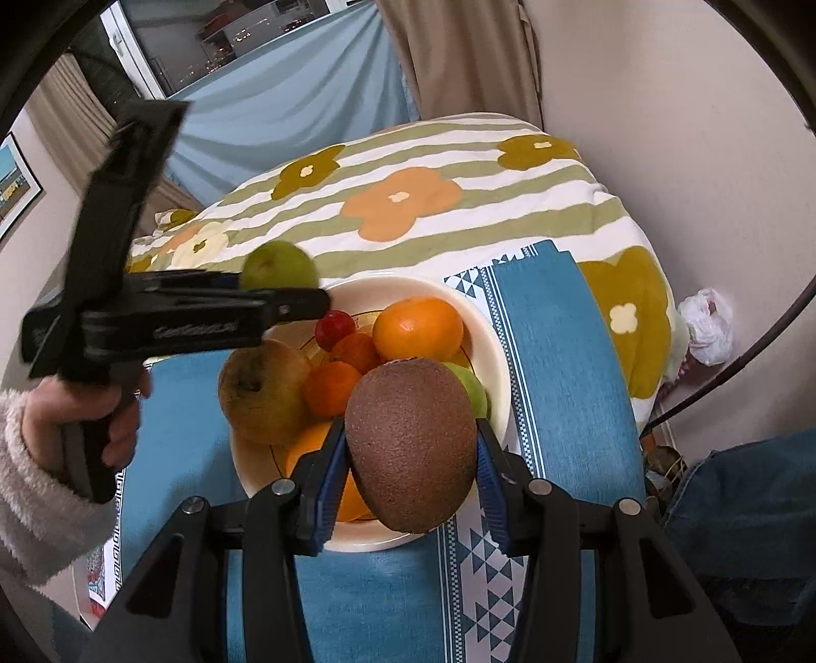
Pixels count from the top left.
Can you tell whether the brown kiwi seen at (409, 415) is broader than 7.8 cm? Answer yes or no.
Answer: no
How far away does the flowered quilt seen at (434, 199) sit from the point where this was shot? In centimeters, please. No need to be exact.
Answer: 65 cm
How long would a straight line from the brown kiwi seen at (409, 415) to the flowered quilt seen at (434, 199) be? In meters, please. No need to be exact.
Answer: 0.66 m
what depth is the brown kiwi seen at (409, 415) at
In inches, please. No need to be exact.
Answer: 4 in
